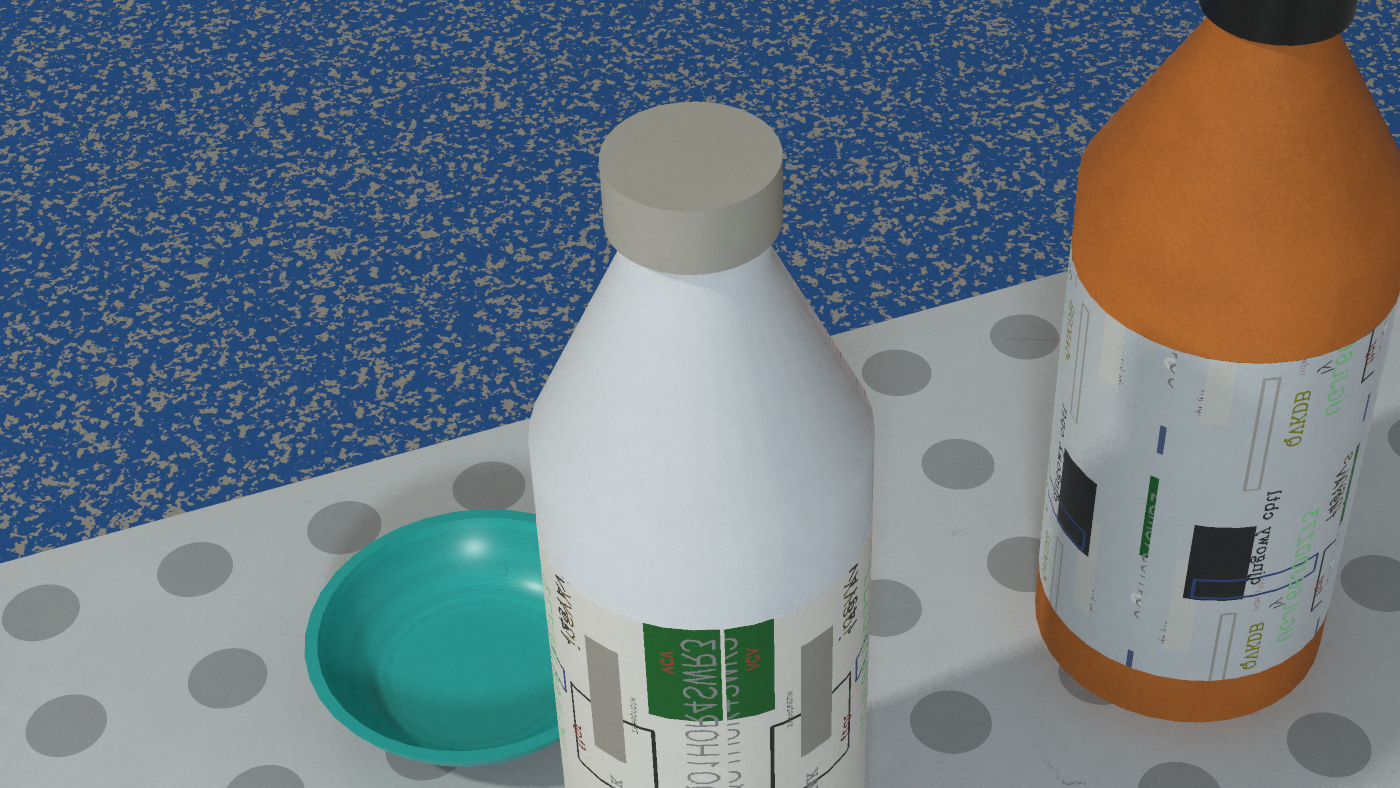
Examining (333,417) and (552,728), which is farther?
(333,417)

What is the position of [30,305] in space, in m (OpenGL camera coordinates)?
(-0.587, 0.078, -2.027)

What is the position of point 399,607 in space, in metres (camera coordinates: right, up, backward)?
(-0.074, -0.052, -0.567)

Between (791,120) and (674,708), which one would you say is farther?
(791,120)

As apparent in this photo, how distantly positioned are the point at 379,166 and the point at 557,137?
6.67 inches

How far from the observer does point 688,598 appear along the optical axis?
1.322 ft

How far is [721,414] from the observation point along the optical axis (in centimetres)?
38.8

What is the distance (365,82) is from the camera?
2265mm

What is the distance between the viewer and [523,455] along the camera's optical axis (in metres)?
0.616

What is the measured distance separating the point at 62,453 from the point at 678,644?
1.562m

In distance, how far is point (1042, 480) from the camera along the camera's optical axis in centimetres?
60.3

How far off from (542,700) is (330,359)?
1445 mm

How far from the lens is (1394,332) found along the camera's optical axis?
2.107 ft

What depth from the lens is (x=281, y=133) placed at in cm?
220.6

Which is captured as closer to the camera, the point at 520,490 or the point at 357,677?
the point at 357,677

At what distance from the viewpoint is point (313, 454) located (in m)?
1.876

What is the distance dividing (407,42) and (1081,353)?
1889 mm
